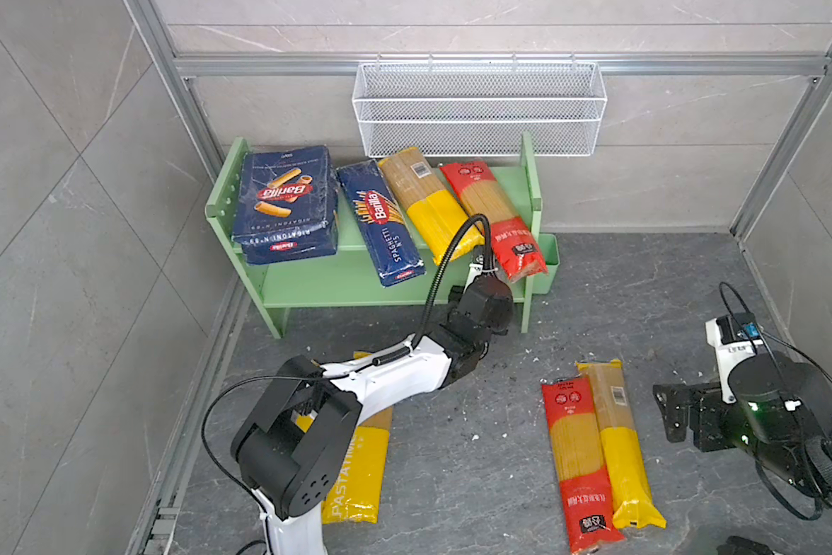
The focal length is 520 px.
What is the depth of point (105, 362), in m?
0.797
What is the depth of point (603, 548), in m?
0.786
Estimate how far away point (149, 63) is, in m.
0.895
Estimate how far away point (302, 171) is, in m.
0.850
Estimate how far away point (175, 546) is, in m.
0.805
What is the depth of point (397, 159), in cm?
92.2
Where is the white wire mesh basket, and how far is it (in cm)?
(394, 118), 95.2 cm
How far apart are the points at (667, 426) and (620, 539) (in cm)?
29.9
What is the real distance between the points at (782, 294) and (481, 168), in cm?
72.5
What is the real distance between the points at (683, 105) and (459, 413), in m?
0.737
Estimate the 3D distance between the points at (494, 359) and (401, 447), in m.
0.241
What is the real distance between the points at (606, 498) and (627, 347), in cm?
31.5
